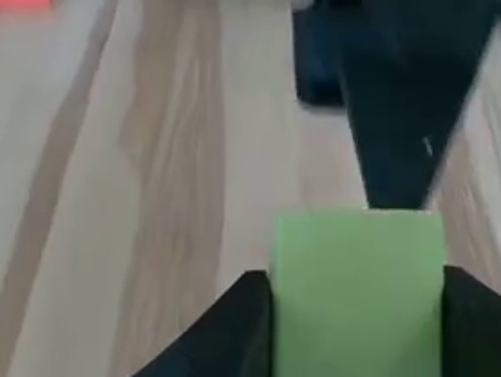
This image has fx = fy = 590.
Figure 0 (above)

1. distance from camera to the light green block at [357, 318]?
From the viewpoint of this photo, the light green block at [357, 318] is 9.5 centimeters away.
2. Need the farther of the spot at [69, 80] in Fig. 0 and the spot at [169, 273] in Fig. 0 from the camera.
Between the spot at [69, 80] in Fig. 0 and the spot at [169, 273] in Fig. 0, the object deeper in the scene is the spot at [69, 80] in Fig. 0.
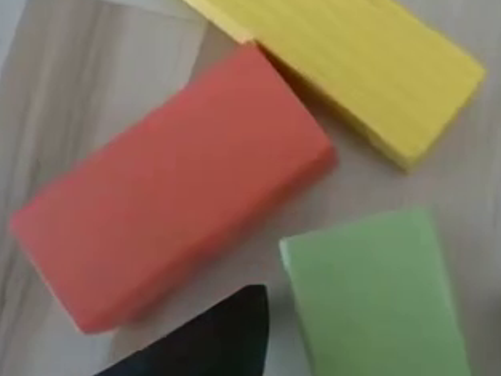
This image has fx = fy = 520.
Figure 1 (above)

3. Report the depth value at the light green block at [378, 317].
The camera sees the light green block at [378, 317] at a depth of 9.0 centimeters.
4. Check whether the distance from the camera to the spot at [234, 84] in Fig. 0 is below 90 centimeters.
yes
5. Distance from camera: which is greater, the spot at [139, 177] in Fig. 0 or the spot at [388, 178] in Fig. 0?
Of the spot at [139, 177] in Fig. 0 and the spot at [388, 178] in Fig. 0, the more remote from the camera is the spot at [139, 177] in Fig. 0.
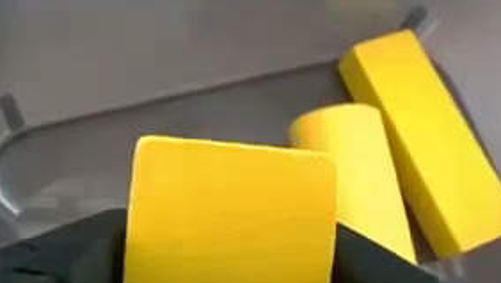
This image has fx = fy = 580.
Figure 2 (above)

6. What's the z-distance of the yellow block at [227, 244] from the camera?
The picture puts the yellow block at [227, 244] at a depth of 8.5 centimeters.
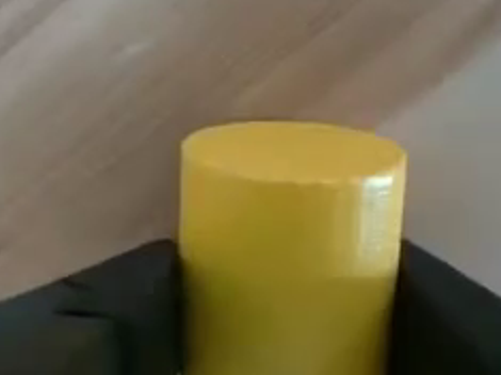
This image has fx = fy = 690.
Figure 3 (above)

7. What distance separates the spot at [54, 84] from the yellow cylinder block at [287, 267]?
Going straight from the spot at [54, 84] to the yellow cylinder block at [287, 267] covers 4.8 centimeters.
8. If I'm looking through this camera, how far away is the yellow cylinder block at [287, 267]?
The yellow cylinder block at [287, 267] appears at a camera distance of 8.5 centimeters.
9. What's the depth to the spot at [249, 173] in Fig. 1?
The spot at [249, 173] in Fig. 1 is at a depth of 10.3 centimeters.
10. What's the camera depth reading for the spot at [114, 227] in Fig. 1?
Seen from the camera, the spot at [114, 227] in Fig. 1 lies at a depth of 10.7 centimeters.
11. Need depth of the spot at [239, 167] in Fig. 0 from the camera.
Relative to the camera, the spot at [239, 167] in Fig. 0 sits at a depth of 35.8 centimeters.
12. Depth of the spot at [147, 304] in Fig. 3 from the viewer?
The picture puts the spot at [147, 304] in Fig. 3 at a depth of 8.0 centimeters.
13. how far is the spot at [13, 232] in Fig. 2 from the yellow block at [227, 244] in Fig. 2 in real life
The actual distance between the yellow block at [227, 244] in Fig. 2 and the spot at [13, 232] in Fig. 2 is close to 11.9 centimeters.
